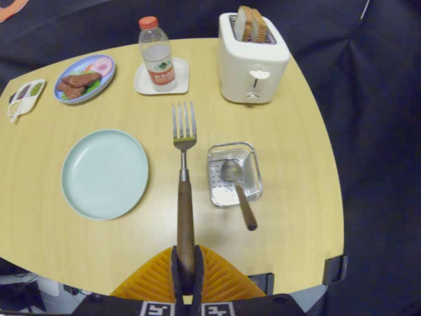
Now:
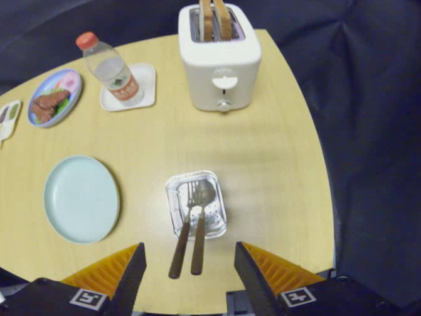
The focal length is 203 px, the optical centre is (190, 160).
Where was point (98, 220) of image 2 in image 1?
[121, 196]
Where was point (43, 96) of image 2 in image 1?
[73, 76]
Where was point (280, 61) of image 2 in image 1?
[296, 70]
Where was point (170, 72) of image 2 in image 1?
[200, 69]
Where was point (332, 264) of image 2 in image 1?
[342, 251]
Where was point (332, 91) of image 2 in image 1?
[337, 104]
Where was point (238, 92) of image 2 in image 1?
[266, 87]
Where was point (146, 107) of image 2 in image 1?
[179, 94]
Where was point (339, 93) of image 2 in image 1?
[343, 105]
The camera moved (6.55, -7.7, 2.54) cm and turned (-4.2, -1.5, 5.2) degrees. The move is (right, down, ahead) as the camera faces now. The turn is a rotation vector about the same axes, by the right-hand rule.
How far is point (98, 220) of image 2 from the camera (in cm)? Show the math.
Same point in image 1: (121, 196)
Lens distortion: too large to triangulate
Estimated depth ≈ 36.7 cm
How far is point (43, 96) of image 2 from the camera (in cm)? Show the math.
Same point in image 1: (73, 76)
Lens distortion: too large to triangulate
Estimated depth ≈ 44.3 cm
